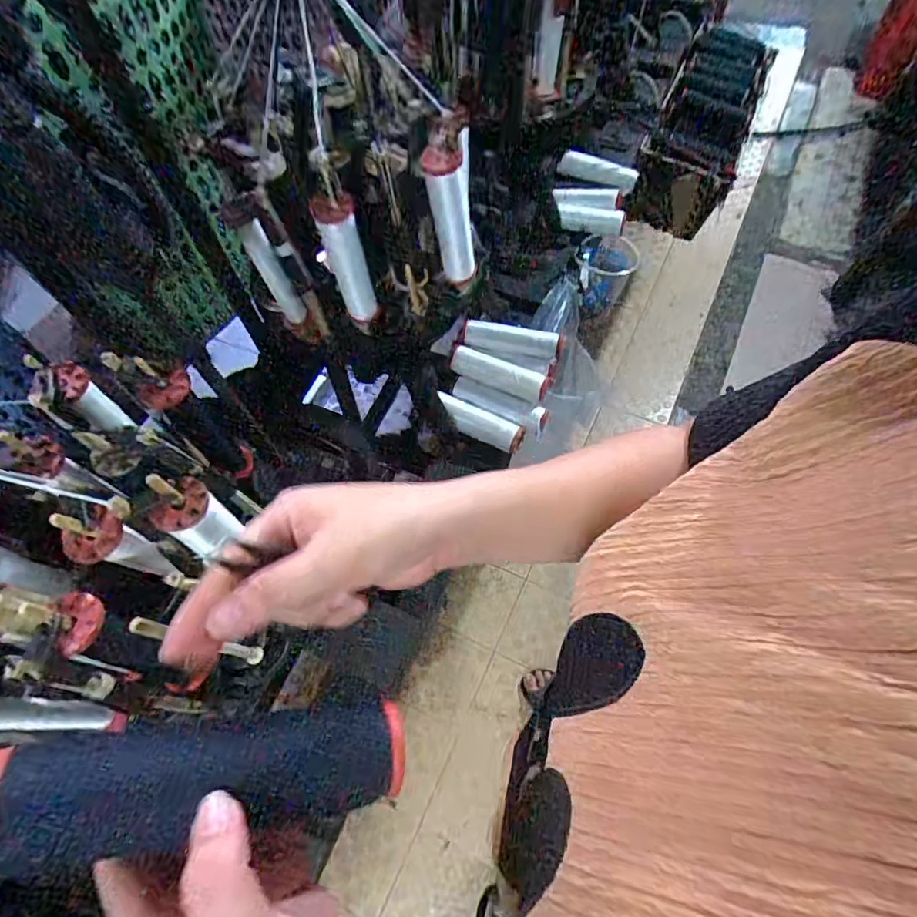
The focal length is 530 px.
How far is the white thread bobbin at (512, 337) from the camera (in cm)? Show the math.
Opposite edges: (463, 332), (560, 348)
Actual span ≈ 15.5 cm
Span in the image = √((560 - 463)² + (348 - 332)²) = 98 px
Distance from the camera = focal length · actual span / span in the image = 530 · 15.5 / 98 = 83.8 cm
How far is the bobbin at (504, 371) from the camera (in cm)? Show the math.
Opposite edges: (452, 356), (546, 391)
Actual span ≈ 15.7 cm
Span in the image = √((546 - 452)² + (391 - 356)²) = 100 px
Distance from the camera = focal length · actual span / span in the image = 530 · 15.7 / 100 = 83.2 cm
